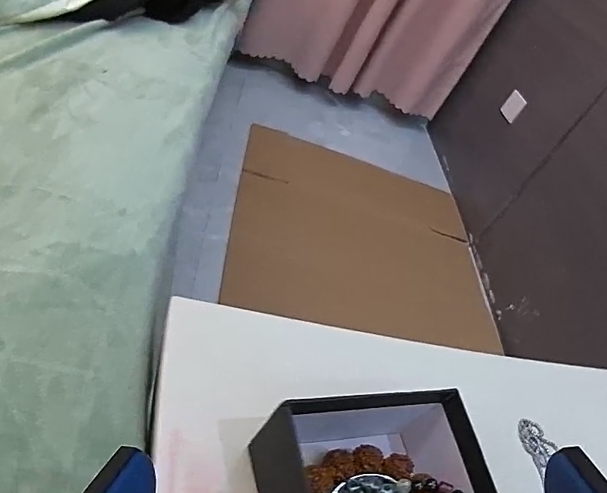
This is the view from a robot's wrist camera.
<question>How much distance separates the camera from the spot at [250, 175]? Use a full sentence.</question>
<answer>From where the picture was taken, the spot at [250, 175] is about 1.151m away.</answer>
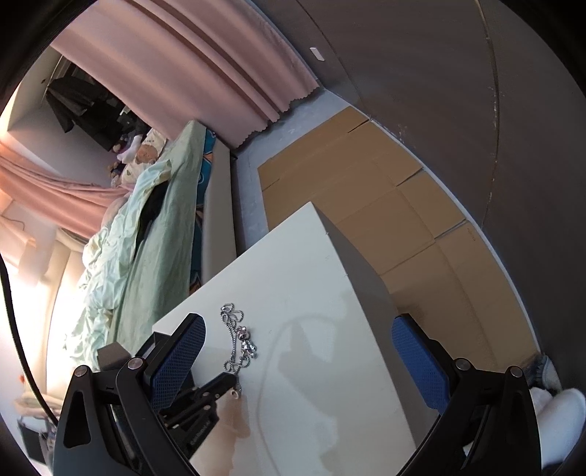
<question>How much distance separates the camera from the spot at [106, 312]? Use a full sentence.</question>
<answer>From where the picture was taken, the spot at [106, 312] is about 0.703m away.</answer>
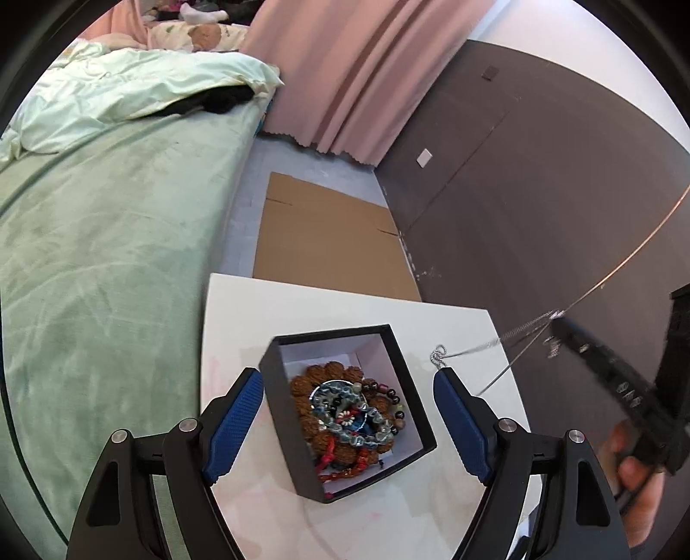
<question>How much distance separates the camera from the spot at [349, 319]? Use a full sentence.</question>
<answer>From where the picture was taken, the spot at [349, 319] is about 0.286m away.</answer>
